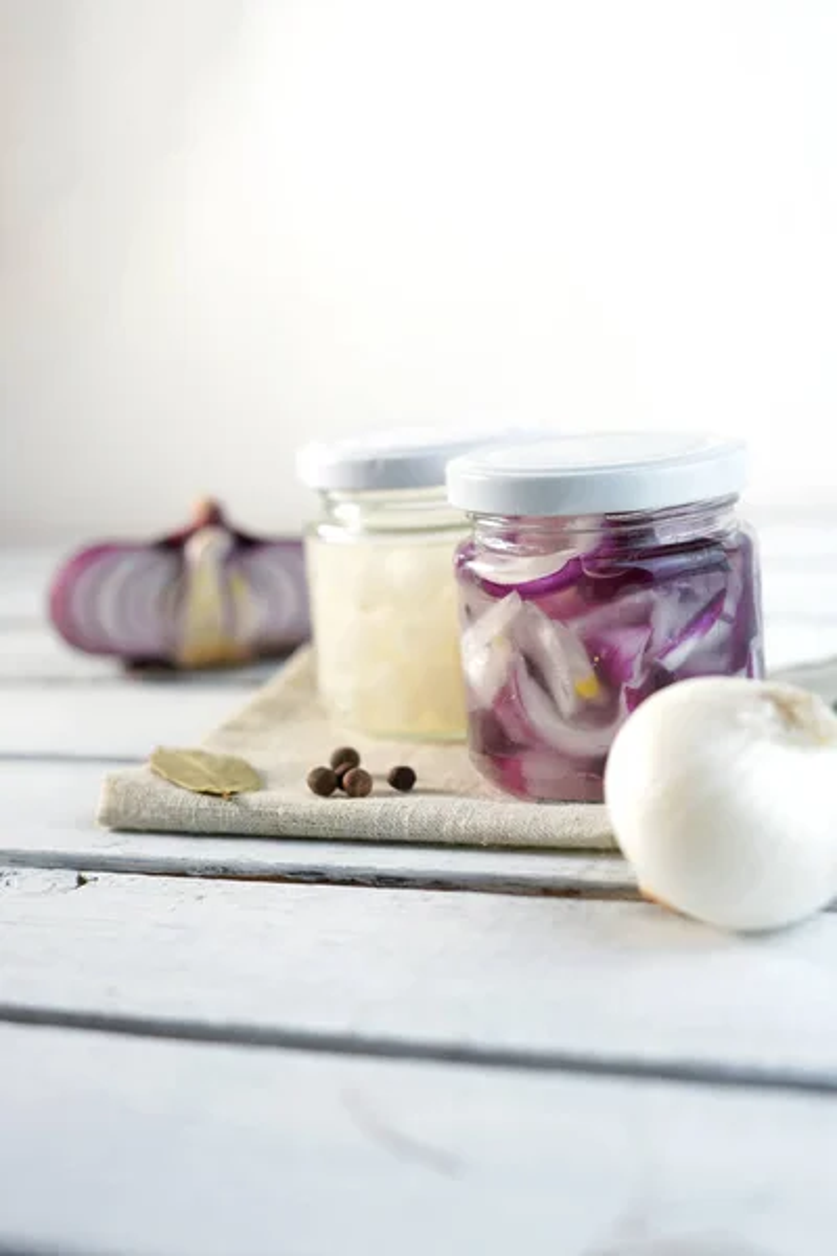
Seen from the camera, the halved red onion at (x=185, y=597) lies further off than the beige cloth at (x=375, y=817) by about 20 cm.
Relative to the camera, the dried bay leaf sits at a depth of 58 cm.
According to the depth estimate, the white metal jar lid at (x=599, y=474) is 53 cm from the camera.
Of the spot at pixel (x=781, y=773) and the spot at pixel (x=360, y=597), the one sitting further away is the spot at pixel (x=360, y=597).
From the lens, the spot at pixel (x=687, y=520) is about 55 cm away.
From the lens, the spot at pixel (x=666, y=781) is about 48 cm away.
